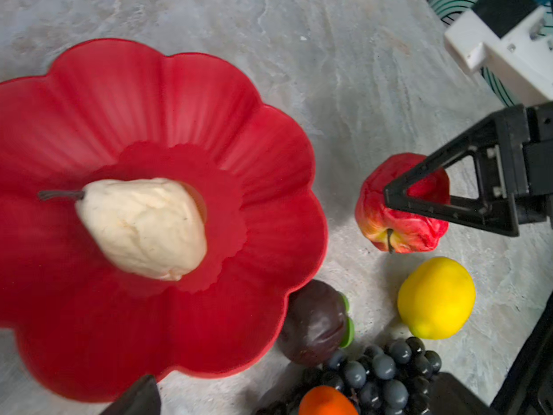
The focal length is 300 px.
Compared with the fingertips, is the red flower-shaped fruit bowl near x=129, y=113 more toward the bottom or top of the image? top
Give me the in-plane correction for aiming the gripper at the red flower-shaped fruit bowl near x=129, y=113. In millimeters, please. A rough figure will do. 143 millimetres left, then 44 millimetres up
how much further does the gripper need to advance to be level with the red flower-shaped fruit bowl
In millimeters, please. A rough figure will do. 212 millimetres
